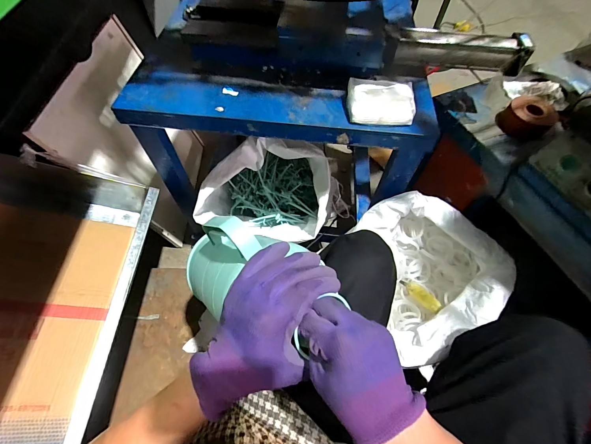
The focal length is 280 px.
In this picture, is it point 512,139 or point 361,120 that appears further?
point 512,139

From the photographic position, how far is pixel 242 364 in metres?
0.259

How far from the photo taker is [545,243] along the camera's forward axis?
0.599 m

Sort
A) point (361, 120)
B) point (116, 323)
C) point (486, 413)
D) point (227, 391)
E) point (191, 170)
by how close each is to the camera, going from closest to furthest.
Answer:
point (227, 391) → point (486, 413) → point (361, 120) → point (116, 323) → point (191, 170)

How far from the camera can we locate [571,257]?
55.6cm

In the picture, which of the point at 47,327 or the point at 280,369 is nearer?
the point at 280,369

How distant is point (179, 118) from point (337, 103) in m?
0.320

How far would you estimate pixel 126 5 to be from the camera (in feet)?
3.543

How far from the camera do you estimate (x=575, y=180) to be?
52.2 cm

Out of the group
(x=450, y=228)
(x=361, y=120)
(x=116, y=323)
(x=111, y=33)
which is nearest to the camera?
(x=361, y=120)

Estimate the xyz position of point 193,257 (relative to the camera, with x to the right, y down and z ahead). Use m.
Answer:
(-0.189, 0.066, 0.524)

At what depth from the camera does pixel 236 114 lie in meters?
0.558

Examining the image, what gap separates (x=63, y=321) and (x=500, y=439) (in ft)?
2.933

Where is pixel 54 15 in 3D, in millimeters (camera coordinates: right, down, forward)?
(-453, -387, 534)

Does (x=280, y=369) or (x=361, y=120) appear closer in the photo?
(x=280, y=369)

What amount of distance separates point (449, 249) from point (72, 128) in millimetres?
1014

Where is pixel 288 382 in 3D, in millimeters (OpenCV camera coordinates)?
(-7, 153, 271)

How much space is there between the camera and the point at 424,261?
746 millimetres

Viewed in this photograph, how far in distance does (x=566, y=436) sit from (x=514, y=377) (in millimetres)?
73

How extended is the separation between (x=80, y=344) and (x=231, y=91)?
691mm

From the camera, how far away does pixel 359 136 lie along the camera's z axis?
56.5cm

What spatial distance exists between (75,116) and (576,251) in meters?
1.182

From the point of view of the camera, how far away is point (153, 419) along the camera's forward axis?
0.259m
